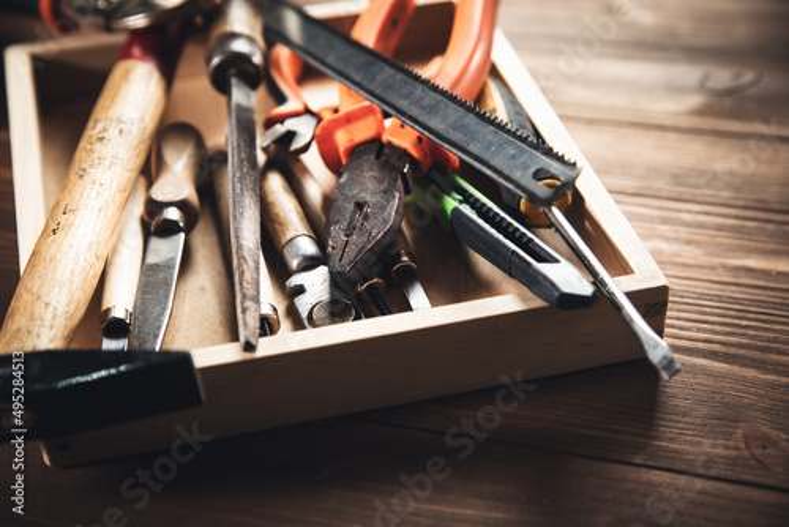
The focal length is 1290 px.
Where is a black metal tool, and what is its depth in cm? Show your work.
Position in the image: (504, 242)
Endpoints: (420, 180), (589, 305)
Size in the image = sqrt((589 - 420)**2 + (305 - 180)**2) = 210 px
Real size ~ 11.0 cm
Distance = focal length * real size / size in the image = 1290 * 11.0 / 210 = 67.6 cm
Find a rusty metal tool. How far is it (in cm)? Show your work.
Position in the image: (166, 231)
Endpoints: (145, 349), (185, 123)
Size in the image = sqrt((185 - 145)**2 + (349 - 123)**2) = 230 px
Real size ~ 12.9 cm
Distance = focal length * real size / size in the image = 1290 * 12.9 / 230 = 72.4 cm
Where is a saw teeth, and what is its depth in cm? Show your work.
Position in the image: (485, 114)
Endpoints: (343, 35), (575, 164)
Size in the image = sqrt((575 - 343)**2 + (164 - 35)**2) = 265 px
Real size ~ 14.0 cm
Distance = focal length * real size / size in the image = 1290 * 14.0 / 265 = 68.2 cm
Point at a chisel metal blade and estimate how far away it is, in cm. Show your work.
Position in the image: (243, 209)
Endpoints: (237, 76), (250, 347)
Size in the image = sqrt((250 - 237)**2 + (347 - 76)**2) = 271 px
Real size ~ 14.7 cm
Distance = focal length * real size / size in the image = 1290 * 14.7 / 271 = 70.0 cm
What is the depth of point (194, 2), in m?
0.855
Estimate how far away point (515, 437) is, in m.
0.665
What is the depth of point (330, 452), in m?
0.661
